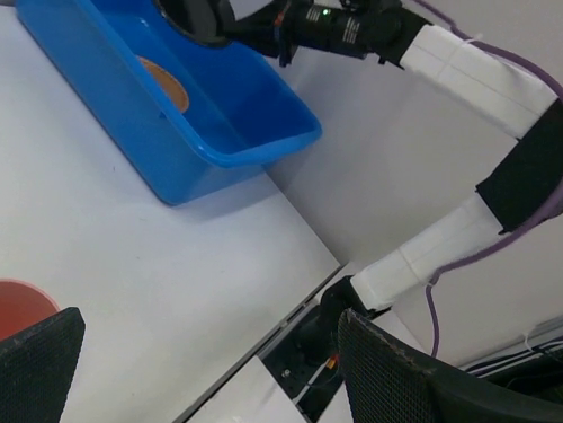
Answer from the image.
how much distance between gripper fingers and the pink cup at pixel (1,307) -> 28.6 cm
